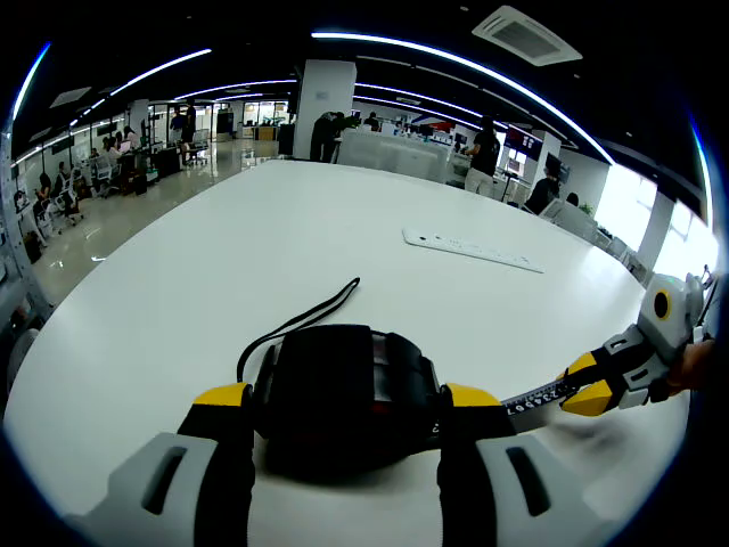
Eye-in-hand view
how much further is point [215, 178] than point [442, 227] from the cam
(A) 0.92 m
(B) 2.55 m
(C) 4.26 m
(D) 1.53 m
B
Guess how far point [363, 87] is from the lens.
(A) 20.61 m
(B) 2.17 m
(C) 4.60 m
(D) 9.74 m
C
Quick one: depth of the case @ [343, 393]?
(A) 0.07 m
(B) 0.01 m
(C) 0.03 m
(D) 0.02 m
A
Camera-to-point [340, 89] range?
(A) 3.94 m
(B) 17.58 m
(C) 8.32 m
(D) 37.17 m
A
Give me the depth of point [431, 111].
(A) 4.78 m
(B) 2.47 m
A
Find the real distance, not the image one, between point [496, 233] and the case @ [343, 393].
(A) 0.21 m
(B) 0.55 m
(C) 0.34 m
B
